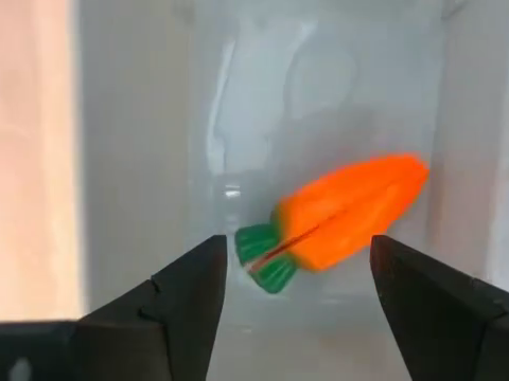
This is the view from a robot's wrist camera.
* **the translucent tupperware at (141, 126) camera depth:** 18.4 cm
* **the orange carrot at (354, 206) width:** 3.6 cm
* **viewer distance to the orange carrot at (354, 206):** 14.5 cm
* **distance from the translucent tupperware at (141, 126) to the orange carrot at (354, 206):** 12.0 cm
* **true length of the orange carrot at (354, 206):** 9.3 cm
